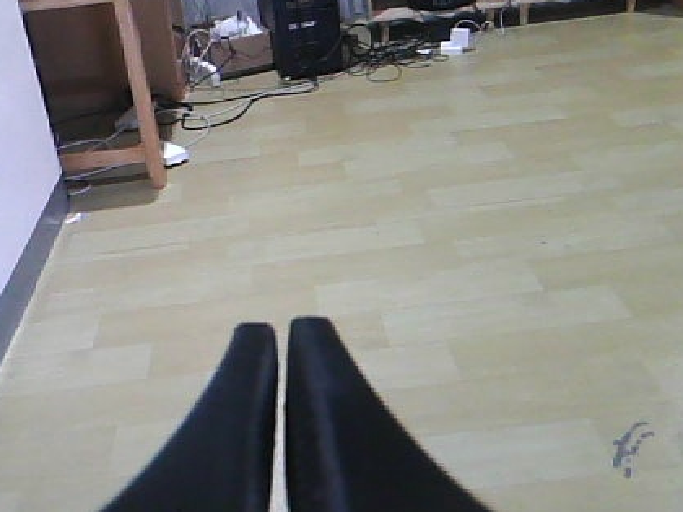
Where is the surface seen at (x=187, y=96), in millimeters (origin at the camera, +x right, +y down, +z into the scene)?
(-591, -612, 3029)

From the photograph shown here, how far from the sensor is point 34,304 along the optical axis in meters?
1.843

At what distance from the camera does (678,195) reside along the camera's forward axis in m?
2.056

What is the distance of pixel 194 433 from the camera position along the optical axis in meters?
0.094

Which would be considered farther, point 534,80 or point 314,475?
point 534,80

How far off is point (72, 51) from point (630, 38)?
2.120 metres

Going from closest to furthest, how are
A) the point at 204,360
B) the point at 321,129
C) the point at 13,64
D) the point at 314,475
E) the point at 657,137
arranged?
1. the point at 314,475
2. the point at 204,360
3. the point at 13,64
4. the point at 657,137
5. the point at 321,129

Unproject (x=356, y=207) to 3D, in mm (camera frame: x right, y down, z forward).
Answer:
(41, -129, 2132)

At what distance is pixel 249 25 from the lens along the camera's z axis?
124.70 inches

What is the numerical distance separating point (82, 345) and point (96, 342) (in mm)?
31

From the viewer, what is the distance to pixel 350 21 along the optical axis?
11.839 feet

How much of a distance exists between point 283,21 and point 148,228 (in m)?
1.181

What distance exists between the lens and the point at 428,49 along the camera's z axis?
3199 mm

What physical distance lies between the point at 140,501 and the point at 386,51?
10.697 ft

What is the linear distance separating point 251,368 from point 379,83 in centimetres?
291.0

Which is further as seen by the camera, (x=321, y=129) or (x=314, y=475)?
(x=321, y=129)

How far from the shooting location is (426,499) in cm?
8.4

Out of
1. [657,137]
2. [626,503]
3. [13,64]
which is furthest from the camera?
[657,137]

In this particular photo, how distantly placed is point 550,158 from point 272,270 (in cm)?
89.9

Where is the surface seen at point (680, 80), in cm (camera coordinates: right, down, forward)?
(111.5, -58.4, 272.3)

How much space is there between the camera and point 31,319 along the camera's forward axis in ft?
5.873

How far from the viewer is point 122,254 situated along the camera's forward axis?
2.012 m
